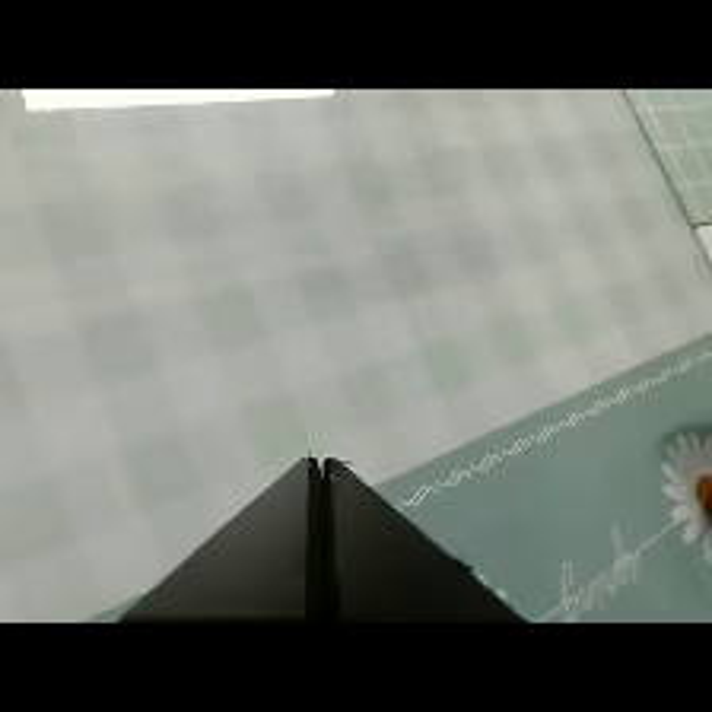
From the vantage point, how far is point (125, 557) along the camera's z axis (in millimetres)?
411

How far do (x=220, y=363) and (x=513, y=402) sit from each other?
235 mm

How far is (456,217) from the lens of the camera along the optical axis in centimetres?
61.4

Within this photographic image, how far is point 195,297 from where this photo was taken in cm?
48.0

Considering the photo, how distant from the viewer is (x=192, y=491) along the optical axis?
1.442 feet

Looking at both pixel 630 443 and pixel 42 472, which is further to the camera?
pixel 630 443

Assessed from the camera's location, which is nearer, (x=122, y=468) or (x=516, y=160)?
(x=122, y=468)

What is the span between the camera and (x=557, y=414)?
23.49 inches

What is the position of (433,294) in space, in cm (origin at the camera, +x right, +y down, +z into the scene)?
(7.7, -5.6, 57.8)

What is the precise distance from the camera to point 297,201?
54.3 centimetres

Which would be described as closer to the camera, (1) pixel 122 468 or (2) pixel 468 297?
(1) pixel 122 468

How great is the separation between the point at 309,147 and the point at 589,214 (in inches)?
11.23

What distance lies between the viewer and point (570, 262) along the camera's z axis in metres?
0.662

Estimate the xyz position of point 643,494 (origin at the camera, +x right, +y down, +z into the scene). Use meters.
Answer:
(0.250, 0.101, 0.611)

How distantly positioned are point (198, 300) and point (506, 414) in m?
0.247

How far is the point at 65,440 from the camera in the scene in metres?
0.414

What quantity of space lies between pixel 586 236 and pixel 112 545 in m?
0.490

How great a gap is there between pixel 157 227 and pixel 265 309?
0.086m

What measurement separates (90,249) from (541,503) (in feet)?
1.177

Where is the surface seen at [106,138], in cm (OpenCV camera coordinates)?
(-14.3, -14.6, 48.3)

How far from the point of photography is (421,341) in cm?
55.7
